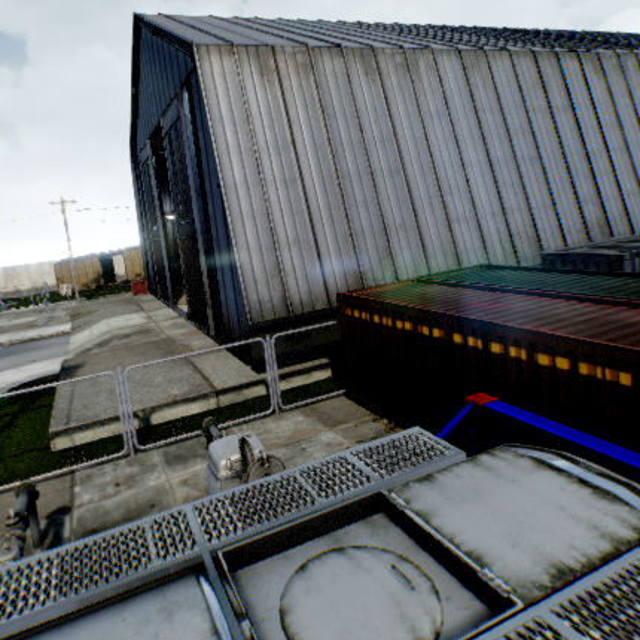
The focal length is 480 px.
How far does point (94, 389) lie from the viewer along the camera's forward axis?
49.5 ft

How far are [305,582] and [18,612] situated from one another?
1.80 m

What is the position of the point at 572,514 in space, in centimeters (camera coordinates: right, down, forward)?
(168, 127, 360)

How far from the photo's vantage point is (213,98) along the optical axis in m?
14.9

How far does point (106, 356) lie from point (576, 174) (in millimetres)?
21948

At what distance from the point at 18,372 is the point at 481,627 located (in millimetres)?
21995

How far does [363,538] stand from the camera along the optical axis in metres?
3.77

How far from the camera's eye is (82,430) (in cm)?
1239

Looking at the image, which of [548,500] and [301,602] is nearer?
[301,602]

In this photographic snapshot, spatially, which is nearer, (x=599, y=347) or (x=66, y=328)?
(x=599, y=347)

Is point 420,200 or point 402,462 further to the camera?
point 420,200

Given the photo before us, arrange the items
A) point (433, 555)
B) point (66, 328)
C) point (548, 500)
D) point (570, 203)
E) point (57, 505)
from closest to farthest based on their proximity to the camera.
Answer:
point (433, 555)
point (548, 500)
point (57, 505)
point (570, 203)
point (66, 328)

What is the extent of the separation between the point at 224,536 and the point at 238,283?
13.2 metres

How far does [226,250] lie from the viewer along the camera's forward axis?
1685 cm

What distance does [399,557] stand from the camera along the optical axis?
3.54 metres

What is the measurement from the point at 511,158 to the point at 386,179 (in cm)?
647

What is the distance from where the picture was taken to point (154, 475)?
10568 mm

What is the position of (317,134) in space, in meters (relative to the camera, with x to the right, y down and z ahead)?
(-0.10, -6.73, 16.53)

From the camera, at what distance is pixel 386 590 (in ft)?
10.6

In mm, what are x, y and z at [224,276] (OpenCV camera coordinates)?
(-3710, -1749, 17845)

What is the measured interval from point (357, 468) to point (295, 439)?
750cm

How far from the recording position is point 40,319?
107ft

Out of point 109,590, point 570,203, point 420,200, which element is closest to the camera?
point 109,590
